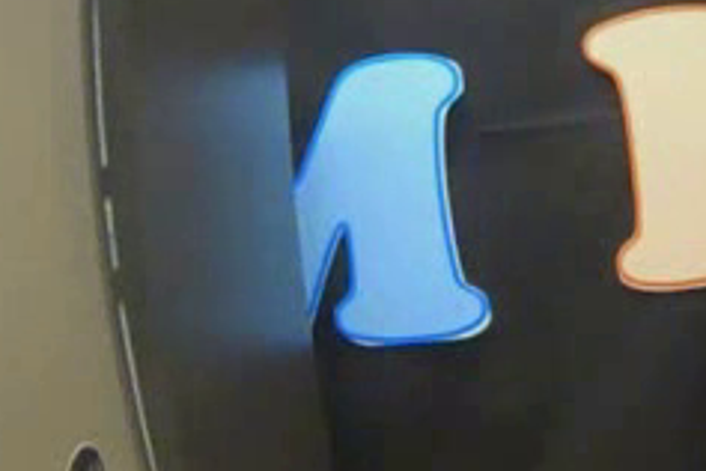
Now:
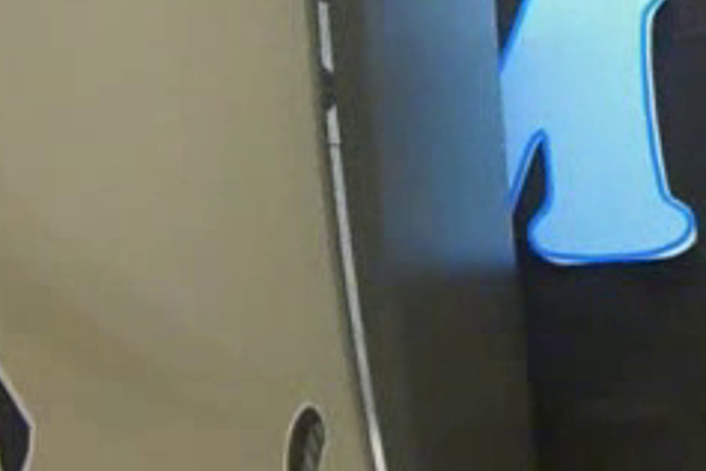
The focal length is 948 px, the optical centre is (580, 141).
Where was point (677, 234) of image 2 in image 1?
[474, 316]
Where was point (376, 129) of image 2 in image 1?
[164, 222]
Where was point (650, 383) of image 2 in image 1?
[456, 456]
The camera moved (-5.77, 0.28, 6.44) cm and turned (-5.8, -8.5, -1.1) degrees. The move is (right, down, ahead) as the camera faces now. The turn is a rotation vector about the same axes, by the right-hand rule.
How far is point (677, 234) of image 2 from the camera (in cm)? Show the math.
In image 1: (474, 316)
Lens distortion: too large to triangulate
Depth ≈ 82.8 cm
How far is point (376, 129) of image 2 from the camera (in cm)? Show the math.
In image 1: (164, 222)
Lens distortion: too large to triangulate
Depth ≈ 35.9 cm
